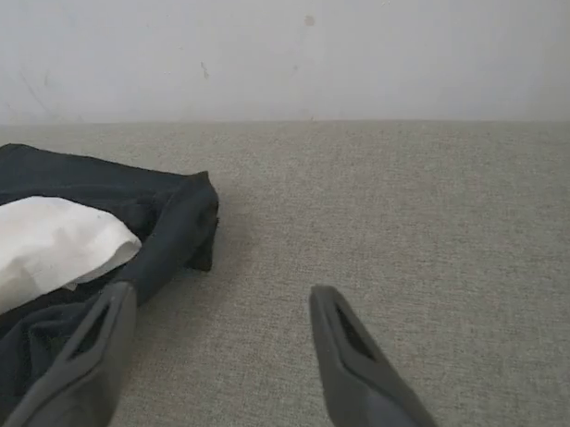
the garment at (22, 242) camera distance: 21cm.
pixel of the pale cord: Can't see any pale cord.
